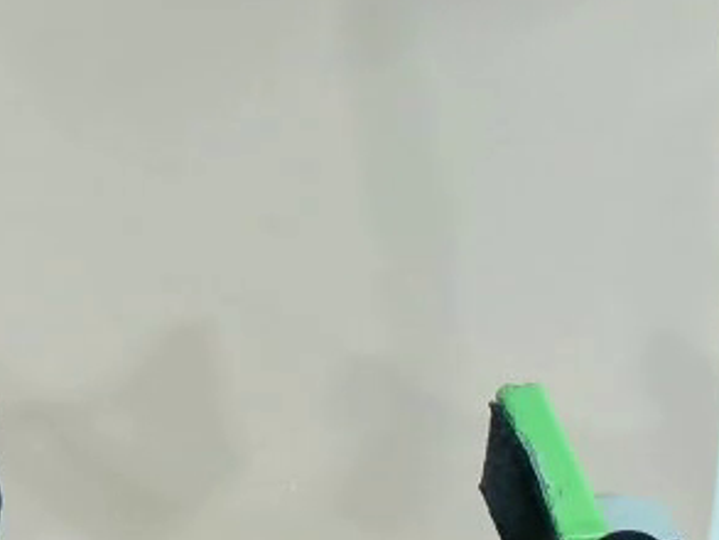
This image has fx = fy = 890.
Of point (612, 317) and point (60, 516), the more remote from the camera is point (612, 317).
Going straight from point (685, 114) to point (60, 516) covers 9.6 inches.
From the viewpoint of this photo, point (334, 462) is 10.5 inches away.
The distance from the camera to point (685, 114) is 11.6 inches.
Point (163, 11) sits 10.2 inches from the camera.
Point (403, 389) lies at roughly 10.7 inches from the camera.
The z-distance from the camera to point (332, 423) is 10.5 inches.
